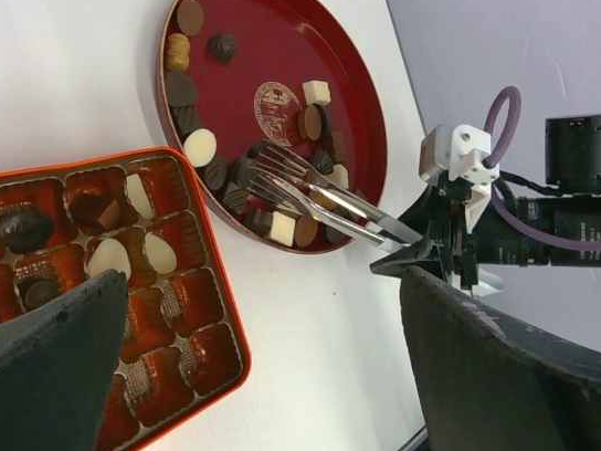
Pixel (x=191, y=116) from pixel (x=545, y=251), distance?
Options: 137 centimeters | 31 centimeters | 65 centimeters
31 centimeters
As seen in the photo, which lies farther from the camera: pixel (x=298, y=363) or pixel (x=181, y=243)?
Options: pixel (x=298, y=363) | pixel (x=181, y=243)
pixel (x=298, y=363)
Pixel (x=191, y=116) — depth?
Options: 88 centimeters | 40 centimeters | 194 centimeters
40 centimeters
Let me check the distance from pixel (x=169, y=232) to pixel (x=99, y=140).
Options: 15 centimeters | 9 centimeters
9 centimeters
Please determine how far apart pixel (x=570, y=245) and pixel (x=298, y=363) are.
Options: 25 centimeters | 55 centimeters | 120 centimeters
25 centimeters
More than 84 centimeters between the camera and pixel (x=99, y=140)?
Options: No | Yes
No
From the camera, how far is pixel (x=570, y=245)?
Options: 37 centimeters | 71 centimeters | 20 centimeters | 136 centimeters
37 centimeters
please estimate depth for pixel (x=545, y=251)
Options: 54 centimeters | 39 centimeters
39 centimeters
